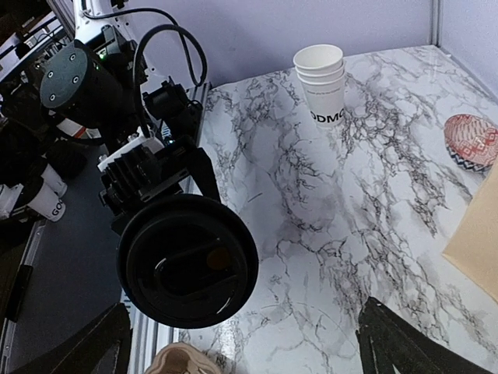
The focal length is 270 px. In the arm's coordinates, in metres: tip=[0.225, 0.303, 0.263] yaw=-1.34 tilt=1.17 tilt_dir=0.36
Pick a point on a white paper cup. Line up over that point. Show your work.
White paper cup: at (325, 95)
Spot straight below the gripper: (303, 355)
Gap right in the picture ≈ 0.101 m
Gap up in the picture ≈ 0.377 m
Picture right, in the arm's axes = (cos(yaw), sin(yaw)) = (cos(-1.34), sin(-1.34)) = (0.229, -0.973)
Picture up, in the arm's axes = (-sin(yaw), cos(yaw)) = (0.973, 0.229)
Move = gap right * picture right + gap up * picture up = 0.101 * (0.229, -0.973) + 0.377 * (0.973, 0.229) = (0.390, -0.012) m
Target = tip + move = (0.225, 0.303) + (0.390, -0.012) = (0.615, 0.291) m
Distance to move = sqrt(0.390^2 + (-0.012)^2) = 0.390 m
Lined up already (within 0.02 m)? 0.390 >= 0.02, so no
